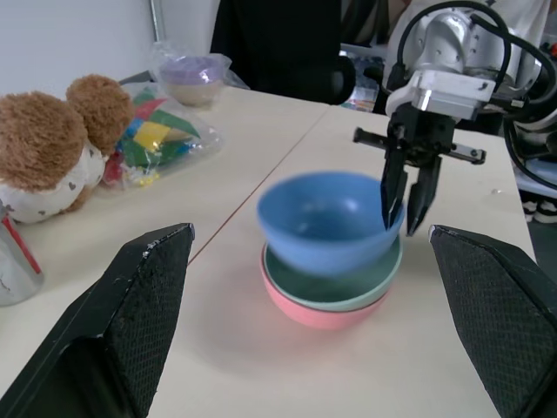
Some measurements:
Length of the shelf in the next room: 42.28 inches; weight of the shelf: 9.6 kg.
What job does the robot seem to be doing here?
It seems to be stacking or unstacking bowls.
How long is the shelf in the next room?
The shelf in the next room is 42.28 inches long.
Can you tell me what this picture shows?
A robot arm with a black gripper holds a blue bowl over a green bowl and a pink bowl on a pale table, with a brown plush toy and a bag of colourful pieces off to the left.
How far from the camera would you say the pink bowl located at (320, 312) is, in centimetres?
25.6 cm
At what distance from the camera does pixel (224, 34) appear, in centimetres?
100.8 cm
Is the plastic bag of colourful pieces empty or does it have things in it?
It has things in it.
